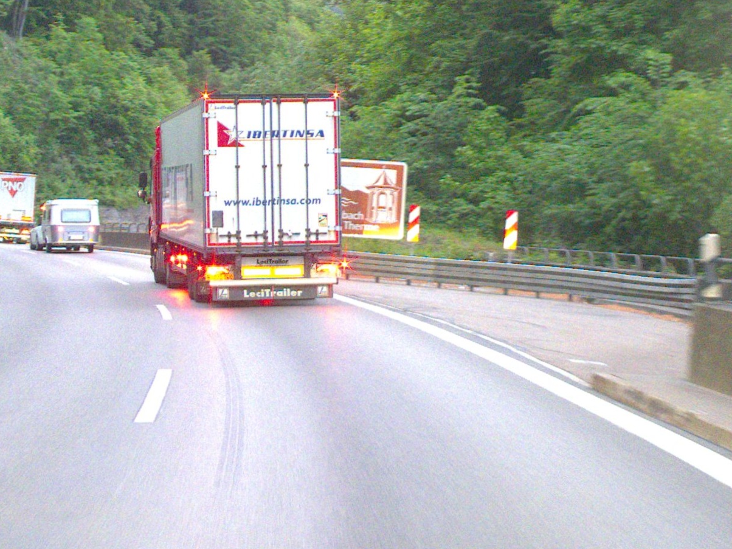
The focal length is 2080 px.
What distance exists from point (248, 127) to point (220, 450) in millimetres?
23295

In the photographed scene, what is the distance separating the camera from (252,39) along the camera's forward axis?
37.1 metres

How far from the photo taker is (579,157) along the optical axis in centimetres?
6393

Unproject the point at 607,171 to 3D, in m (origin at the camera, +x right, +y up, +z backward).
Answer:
(7.43, 3.18, -64.20)

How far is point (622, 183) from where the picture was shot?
6037 centimetres

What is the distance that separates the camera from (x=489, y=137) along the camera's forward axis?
74954mm

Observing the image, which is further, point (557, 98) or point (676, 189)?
point (557, 98)

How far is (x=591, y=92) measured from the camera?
70480 millimetres

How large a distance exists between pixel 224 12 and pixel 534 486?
25.9 metres

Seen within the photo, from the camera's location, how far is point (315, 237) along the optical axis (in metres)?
37.5

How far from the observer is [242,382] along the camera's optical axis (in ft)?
67.7

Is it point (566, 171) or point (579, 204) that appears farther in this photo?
point (566, 171)

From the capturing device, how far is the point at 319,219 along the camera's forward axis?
37500 millimetres

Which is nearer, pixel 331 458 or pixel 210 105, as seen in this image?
pixel 331 458

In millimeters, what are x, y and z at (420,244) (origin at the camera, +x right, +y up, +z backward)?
(1770, 964, -67710)

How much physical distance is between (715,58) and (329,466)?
5695cm

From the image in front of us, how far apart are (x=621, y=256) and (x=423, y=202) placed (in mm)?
7249

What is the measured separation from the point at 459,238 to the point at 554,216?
3973 mm

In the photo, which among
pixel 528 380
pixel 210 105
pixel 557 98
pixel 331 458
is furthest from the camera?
pixel 557 98

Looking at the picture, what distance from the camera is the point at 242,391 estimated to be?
19103 mm

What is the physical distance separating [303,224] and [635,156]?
23180 millimetres

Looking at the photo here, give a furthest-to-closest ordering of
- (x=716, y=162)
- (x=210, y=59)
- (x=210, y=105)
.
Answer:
(x=716, y=162)
(x=210, y=105)
(x=210, y=59)

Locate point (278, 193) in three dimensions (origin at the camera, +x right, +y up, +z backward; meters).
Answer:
(-1.57, 1.45, -37.37)
